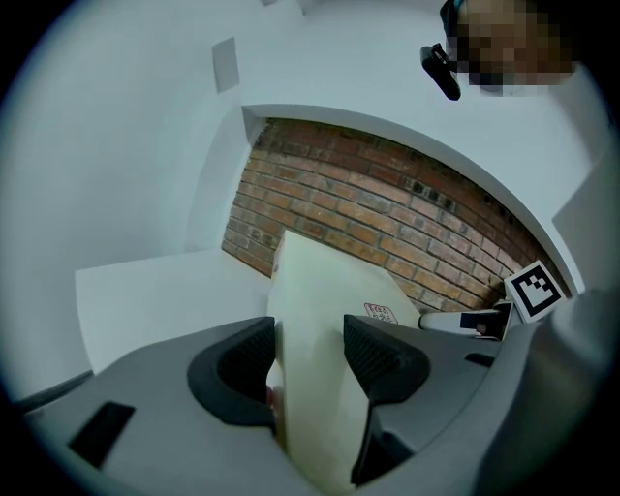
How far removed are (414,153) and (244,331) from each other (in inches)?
28.29

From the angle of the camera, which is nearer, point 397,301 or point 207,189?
point 397,301

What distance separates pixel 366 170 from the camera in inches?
20.00

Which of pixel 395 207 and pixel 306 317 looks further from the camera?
pixel 395 207

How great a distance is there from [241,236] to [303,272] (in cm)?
62.9

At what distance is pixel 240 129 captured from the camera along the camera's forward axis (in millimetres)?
523

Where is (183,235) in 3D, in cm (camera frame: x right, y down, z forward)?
(-53.5, -4.4, 50.3)

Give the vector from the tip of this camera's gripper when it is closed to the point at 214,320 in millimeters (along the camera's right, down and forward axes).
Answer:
(-265, 145, 217)

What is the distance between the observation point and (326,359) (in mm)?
86

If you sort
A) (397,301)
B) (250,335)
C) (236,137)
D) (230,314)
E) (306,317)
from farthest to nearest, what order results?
(236,137)
(230,314)
(397,301)
(306,317)
(250,335)

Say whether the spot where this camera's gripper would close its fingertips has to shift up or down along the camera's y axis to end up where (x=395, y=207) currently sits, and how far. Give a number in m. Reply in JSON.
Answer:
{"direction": "up", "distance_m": 0.197}

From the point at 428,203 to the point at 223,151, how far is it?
2.830ft

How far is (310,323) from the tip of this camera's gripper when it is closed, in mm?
12

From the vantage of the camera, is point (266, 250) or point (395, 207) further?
point (266, 250)

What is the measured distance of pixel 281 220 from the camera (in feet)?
1.993

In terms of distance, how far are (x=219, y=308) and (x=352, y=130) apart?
81.0 centimetres

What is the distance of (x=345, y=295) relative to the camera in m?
0.135

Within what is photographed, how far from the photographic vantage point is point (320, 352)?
8.9 centimetres

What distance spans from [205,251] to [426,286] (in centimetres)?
97.6

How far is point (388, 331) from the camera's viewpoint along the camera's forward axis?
66 millimetres

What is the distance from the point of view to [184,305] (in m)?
0.315

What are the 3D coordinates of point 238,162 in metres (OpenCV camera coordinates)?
(-0.346, -0.406, 0.608)

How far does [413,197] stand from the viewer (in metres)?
0.471

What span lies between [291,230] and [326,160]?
32.3cm

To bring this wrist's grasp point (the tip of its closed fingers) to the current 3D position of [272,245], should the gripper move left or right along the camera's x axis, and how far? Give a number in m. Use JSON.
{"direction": "left", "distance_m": 0.173}

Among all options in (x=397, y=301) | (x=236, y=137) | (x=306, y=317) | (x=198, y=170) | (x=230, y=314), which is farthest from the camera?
(x=236, y=137)

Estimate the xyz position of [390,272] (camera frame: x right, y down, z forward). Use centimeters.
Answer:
(30.3, 10.0, 50.9)
